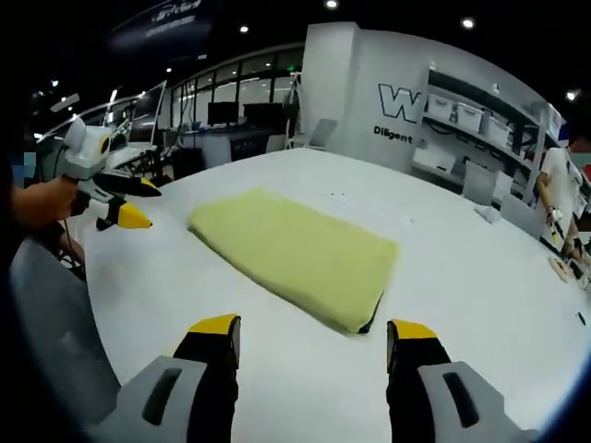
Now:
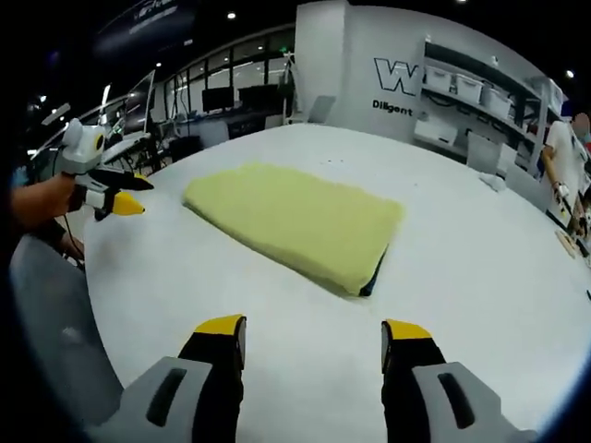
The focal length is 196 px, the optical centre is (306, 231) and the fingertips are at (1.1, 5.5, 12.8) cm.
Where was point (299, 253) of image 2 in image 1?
[300, 290]
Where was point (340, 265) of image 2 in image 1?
[339, 304]
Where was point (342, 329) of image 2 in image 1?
[341, 362]
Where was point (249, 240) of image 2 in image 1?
[252, 273]
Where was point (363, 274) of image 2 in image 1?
[362, 315]
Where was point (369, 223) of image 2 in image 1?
[368, 263]
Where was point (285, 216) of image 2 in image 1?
[287, 251]
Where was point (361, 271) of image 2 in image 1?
[361, 312]
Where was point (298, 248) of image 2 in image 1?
[299, 285]
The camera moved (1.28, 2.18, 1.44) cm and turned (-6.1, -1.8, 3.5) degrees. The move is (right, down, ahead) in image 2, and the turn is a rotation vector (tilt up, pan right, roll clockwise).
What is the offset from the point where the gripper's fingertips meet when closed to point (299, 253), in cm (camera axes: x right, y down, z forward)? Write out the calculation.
Same point in image 1: (300, 290)
Lens distortion: too large to triangulate
Estimated depth ≈ 21.0 cm
Right of the camera = (x − centre x) × depth / focal length = (299 − 306) × 21.0 / 196 = -0.8 cm
Down from the camera = (y − centre y) × depth / focal length = (253 − 231) × 21.0 / 196 = 2.4 cm
From the fingertips = (right, down, depth) − fingertips = (-0.8, 2.4, 21.0) − (1.1, 5.5, 12.8) = (-1.9, -3.1, 8.2) cm
Between the fingers? no
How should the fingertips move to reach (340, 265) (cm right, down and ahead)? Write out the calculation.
Same point in image 1: (339, 304)
Lens distortion: too large to triangulate
Estimated depth ≈ 19.2 cm
Right of the camera = (x − centre x) × depth / focal length = (340 − 306) × 19.2 / 196 = 3.3 cm
Down from the camera = (y − centre y) × depth / focal length = (265 − 231) × 19.2 / 196 = 3.3 cm
From the fingertips = (right, down, depth) − fingertips = (3.3, 3.3, 19.2) − (1.1, 5.5, 12.8) = (2.2, -2.2, 6.4) cm
Between the fingers? no
